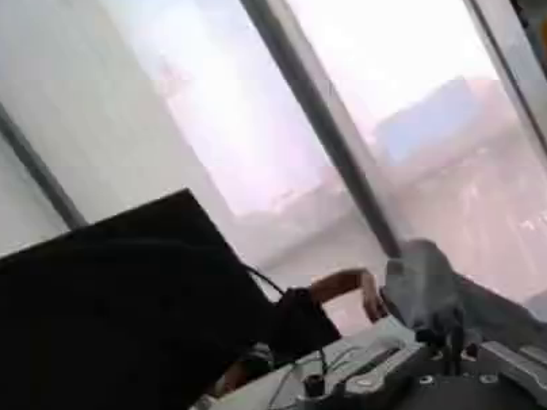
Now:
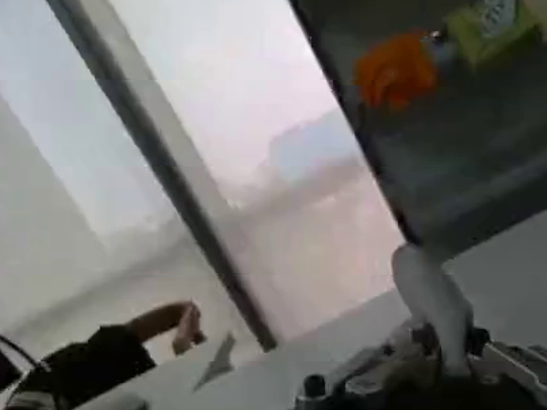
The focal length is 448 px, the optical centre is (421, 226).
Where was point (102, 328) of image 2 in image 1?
[289, 290]
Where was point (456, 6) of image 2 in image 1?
out of view
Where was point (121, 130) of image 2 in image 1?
[299, 115]
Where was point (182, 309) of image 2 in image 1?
[357, 275]
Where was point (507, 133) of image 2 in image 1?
out of view
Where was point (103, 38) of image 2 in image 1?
[285, 32]
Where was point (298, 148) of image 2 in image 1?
[458, 121]
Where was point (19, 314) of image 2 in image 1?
hidden
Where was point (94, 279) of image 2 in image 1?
[278, 250]
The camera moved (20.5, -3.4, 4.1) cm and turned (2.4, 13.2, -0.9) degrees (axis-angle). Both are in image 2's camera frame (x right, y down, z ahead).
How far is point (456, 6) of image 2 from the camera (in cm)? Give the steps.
Match in image 1: out of view, so can't triangulate
Estimated depth ≈ 143.1 cm
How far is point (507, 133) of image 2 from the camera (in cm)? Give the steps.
Match in image 1: out of view, so can't triangulate
Estimated depth ≈ 150.3 cm
